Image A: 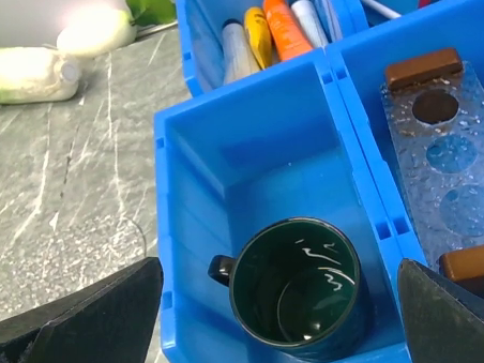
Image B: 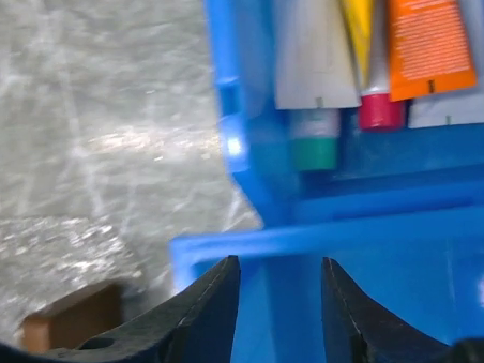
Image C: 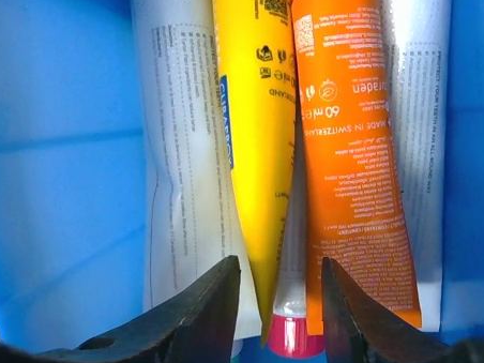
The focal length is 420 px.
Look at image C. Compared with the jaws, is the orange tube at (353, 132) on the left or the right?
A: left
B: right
B: right
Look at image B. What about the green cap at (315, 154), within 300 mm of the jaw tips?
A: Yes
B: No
A: Yes
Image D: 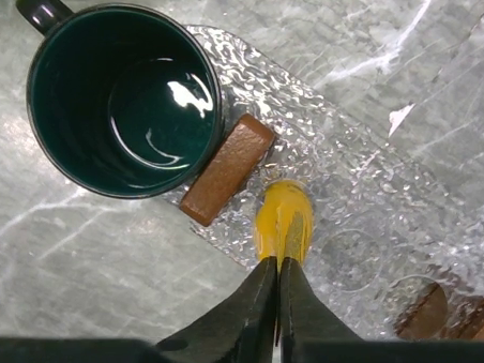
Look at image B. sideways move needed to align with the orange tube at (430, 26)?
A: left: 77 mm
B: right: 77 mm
B: right: 77 mm
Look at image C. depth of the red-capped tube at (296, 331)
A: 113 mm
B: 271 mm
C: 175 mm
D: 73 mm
C: 175 mm
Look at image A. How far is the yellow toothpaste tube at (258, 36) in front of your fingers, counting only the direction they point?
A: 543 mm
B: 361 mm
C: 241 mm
B: 361 mm
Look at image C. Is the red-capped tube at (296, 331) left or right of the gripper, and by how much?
Right: 7 mm
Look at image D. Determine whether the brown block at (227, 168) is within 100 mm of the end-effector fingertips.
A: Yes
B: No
A: Yes
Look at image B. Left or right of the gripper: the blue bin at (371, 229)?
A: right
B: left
A: right
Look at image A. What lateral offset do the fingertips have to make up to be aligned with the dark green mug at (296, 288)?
Right: 7 mm
